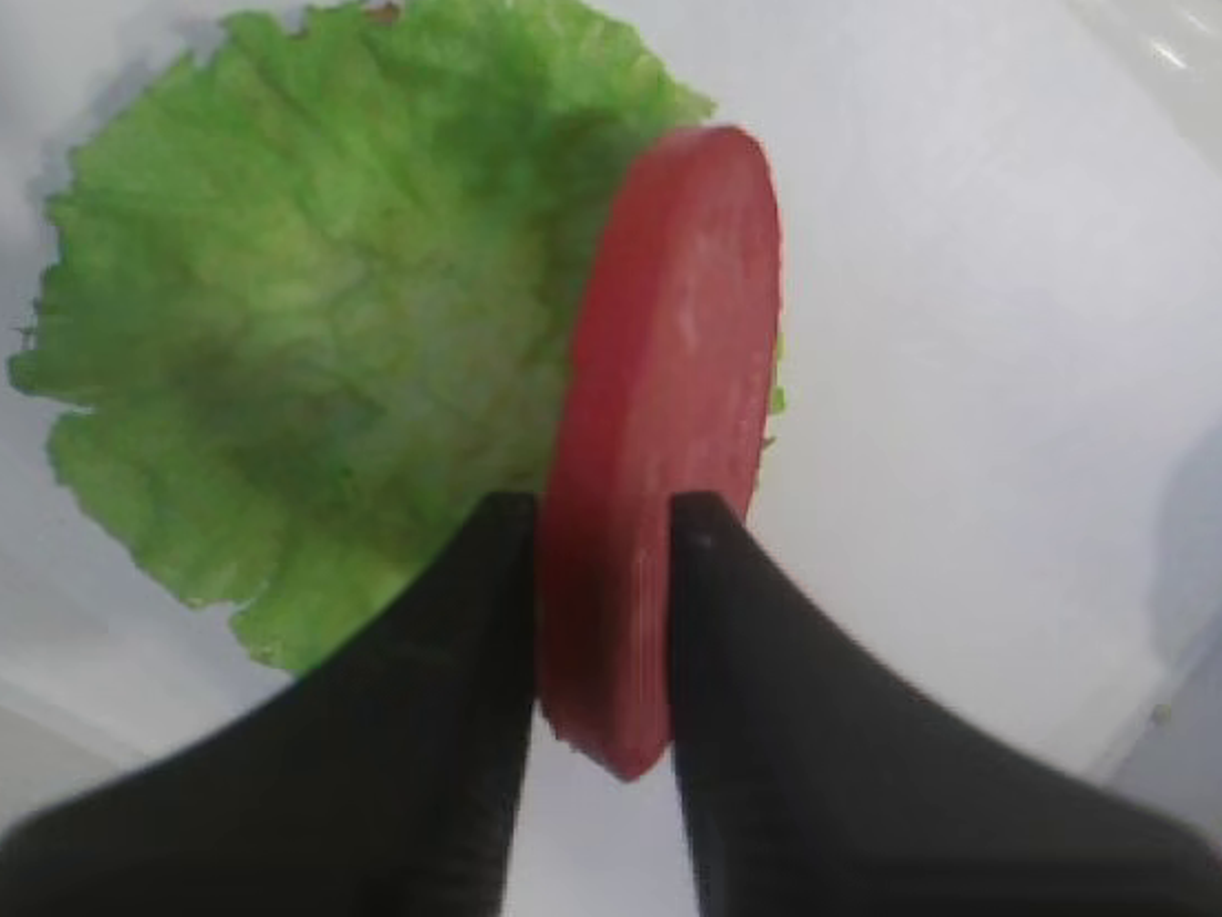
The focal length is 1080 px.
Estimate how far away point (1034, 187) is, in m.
0.194
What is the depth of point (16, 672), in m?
0.201
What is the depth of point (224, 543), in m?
0.179
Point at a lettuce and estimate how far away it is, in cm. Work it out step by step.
Position in the image: (317, 280)
Edge pixels: (102, 524), (607, 18)
Apparent span = √((607 - 102)² + (524 - 18)²) = 715 px
Actual span ≈ 11.4 cm
Depth = focal length · actual span / apparent span = 1080 · 11.4 / 715 = 17.2 cm
